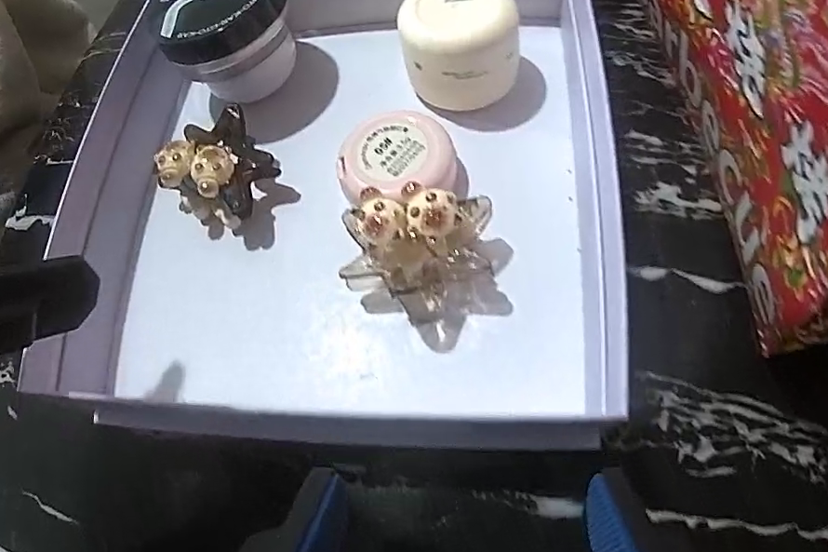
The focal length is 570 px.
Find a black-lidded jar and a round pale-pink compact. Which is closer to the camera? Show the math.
Black-lidded jar: pixel (225, 29), depth: about 20.2 cm
Round pale-pink compact: pixel (390, 151), depth: about 22.5 cm
Depths: 20.2 < 22.5
Closer to the camera: black-lidded jar
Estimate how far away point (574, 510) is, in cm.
20.6
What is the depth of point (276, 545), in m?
0.090
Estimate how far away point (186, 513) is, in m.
0.212
